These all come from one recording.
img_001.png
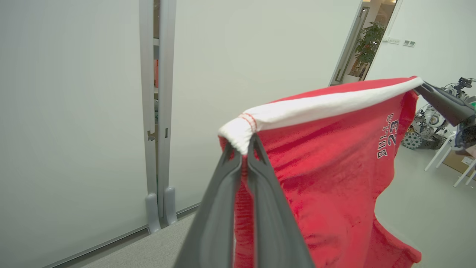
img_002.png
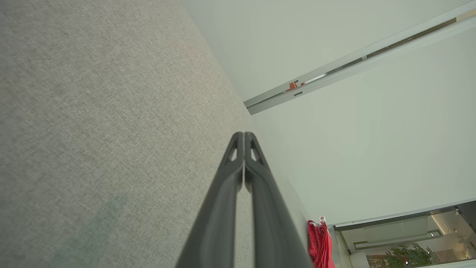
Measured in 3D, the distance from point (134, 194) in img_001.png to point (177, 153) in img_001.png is 20.2 cm.
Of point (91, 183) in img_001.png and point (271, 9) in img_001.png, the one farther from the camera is point (271, 9) in img_001.png.
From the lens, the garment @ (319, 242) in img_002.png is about 49.7 cm away.
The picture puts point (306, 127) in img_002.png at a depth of 81.6 cm.
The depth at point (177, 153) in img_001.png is 65.7 cm.
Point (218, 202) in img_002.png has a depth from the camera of 6.1 cm.
